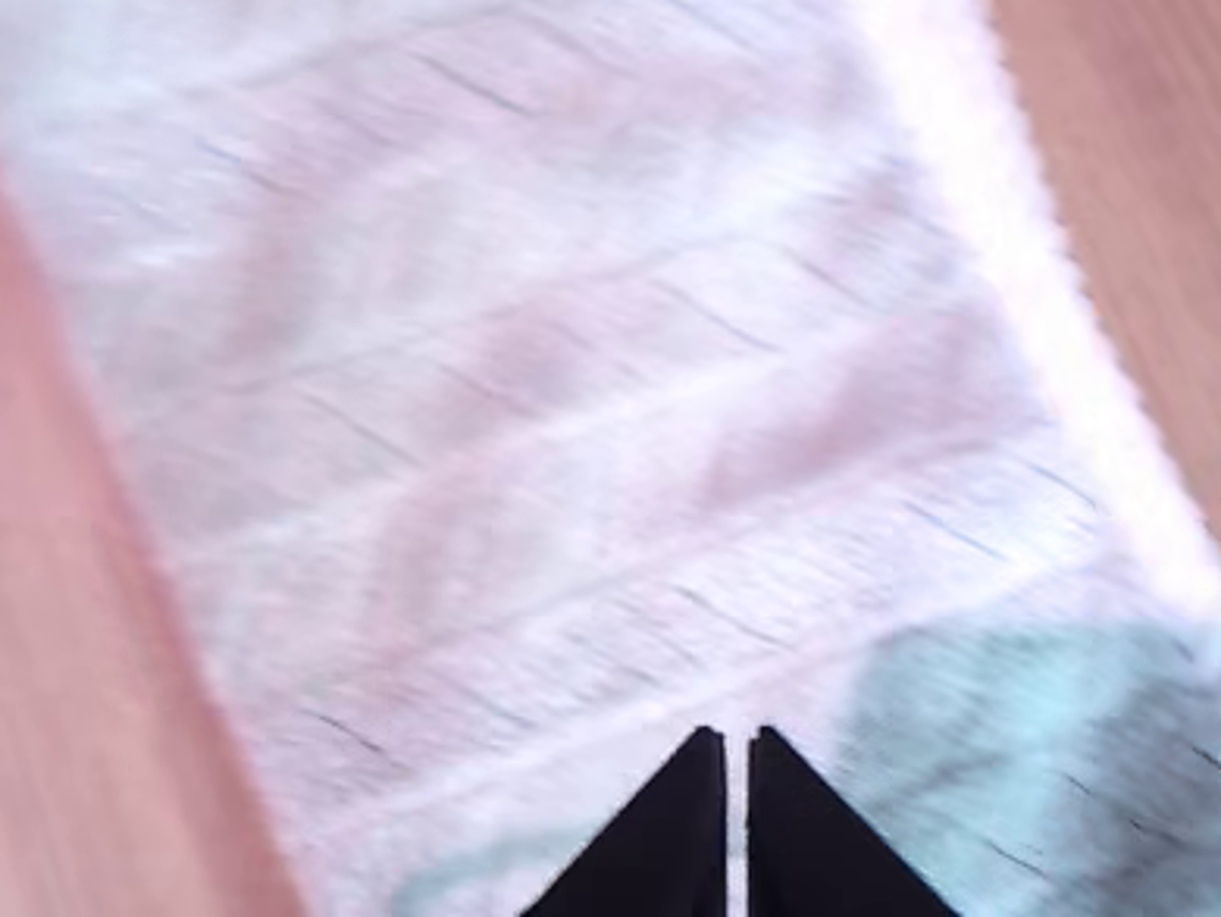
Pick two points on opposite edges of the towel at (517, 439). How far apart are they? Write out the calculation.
Physical size ≈ 14.0 cm
Edge pixels: (172, 587), (1053, 210)
Size in the image = sqrt((1053 - 172)^2 + (587 - 210)^2) = 958 px
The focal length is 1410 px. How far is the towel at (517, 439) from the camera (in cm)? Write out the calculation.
Distance = focal length * physical size / size in the image = 1410 * 14.0 / 958 = 20.6 cm
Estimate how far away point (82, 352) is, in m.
0.209
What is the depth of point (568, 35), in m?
0.207
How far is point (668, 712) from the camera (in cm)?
20.4
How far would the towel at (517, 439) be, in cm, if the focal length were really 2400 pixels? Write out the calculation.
Distance = focal length * physical size / size in the image = 2400 * 14.0 / 958 = 35.1 cm
